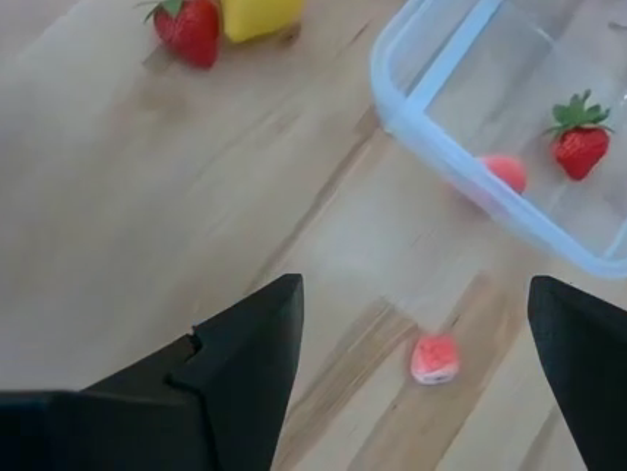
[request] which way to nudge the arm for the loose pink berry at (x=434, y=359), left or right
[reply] In the photo, the loose pink berry at (x=434, y=359) is found to the right of the gripper.
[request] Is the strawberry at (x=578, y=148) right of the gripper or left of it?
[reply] To grasp the strawberry at (x=578, y=148), the jaws have to slide right.
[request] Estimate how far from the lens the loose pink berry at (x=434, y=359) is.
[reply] The loose pink berry at (x=434, y=359) lies at roughly 25.1 centimeters from the camera.
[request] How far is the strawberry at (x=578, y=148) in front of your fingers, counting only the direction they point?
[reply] The along-axis distance from the fingertips to the strawberry at (x=578, y=148) works out to 18.1 centimeters.
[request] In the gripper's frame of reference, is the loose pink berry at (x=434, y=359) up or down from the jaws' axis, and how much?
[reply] To bring the jaws onto the loose pink berry at (x=434, y=359) vertically in the wrist view, the gripper should travel 10.4 centimeters down.
